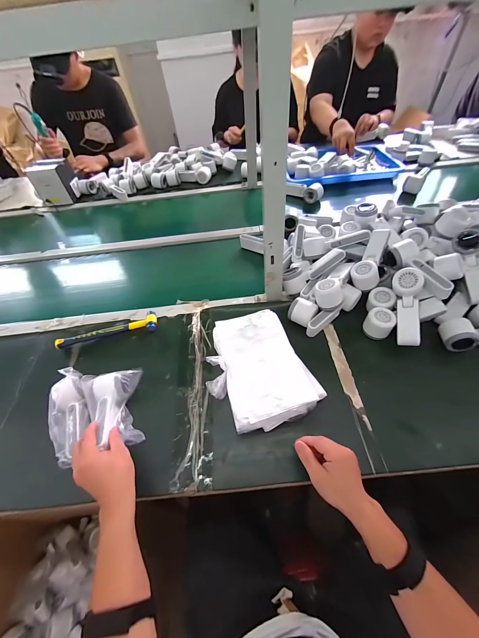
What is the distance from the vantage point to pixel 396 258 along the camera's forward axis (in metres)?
0.623

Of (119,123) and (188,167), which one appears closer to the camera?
(188,167)

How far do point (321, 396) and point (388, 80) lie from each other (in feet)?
5.864

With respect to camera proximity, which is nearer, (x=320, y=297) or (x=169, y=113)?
(x=320, y=297)

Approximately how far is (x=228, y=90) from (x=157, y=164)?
1.716 ft

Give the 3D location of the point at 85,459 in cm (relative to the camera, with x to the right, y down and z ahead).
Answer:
(-23.4, 21.5, 40.0)

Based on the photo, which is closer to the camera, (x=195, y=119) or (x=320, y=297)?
(x=320, y=297)

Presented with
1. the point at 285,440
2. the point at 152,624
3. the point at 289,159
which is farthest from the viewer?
the point at 289,159

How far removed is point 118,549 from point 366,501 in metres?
0.356

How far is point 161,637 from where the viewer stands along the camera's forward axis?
68.8 centimetres

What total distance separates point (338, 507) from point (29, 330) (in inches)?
32.49

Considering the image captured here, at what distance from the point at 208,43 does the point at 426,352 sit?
240.0 centimetres

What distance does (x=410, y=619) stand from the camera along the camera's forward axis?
1.038 feet

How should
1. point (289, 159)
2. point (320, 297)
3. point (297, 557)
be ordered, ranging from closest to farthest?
point (320, 297)
point (297, 557)
point (289, 159)

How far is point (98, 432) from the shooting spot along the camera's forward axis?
17.66 inches

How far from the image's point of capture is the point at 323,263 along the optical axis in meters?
0.661

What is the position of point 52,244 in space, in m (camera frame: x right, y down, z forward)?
(-1.196, -0.474, 1.726)

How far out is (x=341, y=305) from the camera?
1.990 ft

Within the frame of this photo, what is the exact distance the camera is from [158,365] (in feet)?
2.002

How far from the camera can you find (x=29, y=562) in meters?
0.689

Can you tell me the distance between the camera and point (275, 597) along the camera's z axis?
452mm

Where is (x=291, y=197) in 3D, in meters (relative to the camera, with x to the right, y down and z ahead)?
(0.211, -0.481, 1.063)

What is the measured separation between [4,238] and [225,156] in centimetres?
137.8
